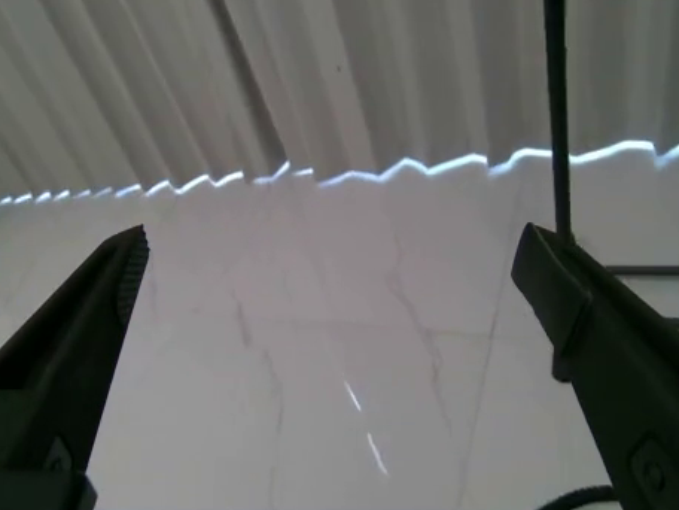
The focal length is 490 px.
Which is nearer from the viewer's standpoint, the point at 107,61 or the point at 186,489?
the point at 186,489

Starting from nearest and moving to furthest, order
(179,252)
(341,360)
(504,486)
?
(504,486) → (341,360) → (179,252)

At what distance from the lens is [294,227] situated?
1.506 metres

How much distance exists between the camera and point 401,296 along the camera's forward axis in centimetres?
115.7

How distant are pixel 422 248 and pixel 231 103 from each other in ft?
2.875

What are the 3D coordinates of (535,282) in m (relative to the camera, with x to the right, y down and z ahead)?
(0.085, 0.012, 0.216)

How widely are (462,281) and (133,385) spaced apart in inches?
32.90

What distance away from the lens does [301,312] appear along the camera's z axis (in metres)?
1.207

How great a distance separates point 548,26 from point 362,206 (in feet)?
2.743

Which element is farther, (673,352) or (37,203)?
(37,203)

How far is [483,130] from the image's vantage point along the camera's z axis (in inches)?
56.40

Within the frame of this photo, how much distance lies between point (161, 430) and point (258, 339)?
0.303 meters

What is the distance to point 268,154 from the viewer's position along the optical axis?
5.834 feet

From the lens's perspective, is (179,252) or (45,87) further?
(45,87)

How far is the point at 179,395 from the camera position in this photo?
1.085 m

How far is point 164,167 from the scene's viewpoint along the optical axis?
1.969m

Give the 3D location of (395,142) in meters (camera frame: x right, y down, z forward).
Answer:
(0.178, -0.359, 1.560)

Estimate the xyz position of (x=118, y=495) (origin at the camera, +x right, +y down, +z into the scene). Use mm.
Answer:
(-427, 468, 890)

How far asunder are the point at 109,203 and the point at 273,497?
5.399 ft

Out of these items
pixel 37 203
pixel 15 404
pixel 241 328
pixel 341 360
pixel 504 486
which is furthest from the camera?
pixel 37 203

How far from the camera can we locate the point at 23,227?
2111mm

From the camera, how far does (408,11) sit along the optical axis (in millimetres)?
1300

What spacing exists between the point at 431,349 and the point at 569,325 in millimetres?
845
